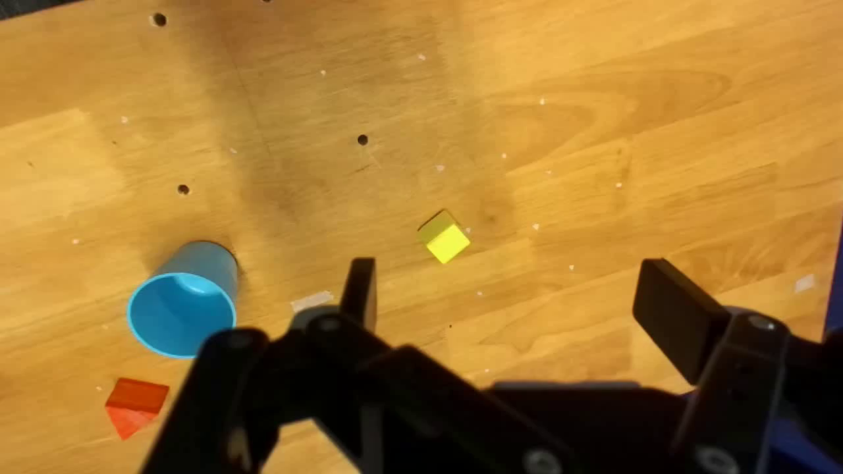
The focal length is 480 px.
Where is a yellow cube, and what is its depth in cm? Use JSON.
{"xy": [443, 237], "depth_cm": 45.3}
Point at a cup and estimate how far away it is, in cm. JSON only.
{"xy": [180, 310], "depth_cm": 42.1}
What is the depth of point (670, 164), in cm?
48.8
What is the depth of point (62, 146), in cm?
38.4
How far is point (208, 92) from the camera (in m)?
0.387
